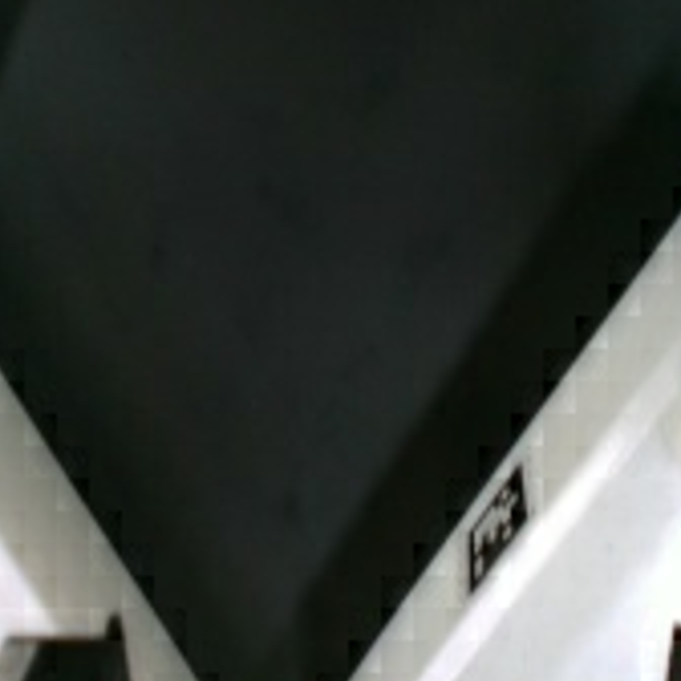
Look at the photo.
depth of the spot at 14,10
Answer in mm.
The camera is 190 mm from the spot at 14,10.

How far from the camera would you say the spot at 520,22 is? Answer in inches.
Roughly 6.5 in from the viewpoint.

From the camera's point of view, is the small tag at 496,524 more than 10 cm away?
Yep.

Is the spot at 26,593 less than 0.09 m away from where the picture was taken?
Nope.

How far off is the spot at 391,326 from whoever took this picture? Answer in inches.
Approximately 7.3 in.

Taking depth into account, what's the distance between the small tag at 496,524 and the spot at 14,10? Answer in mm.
approx 161 mm

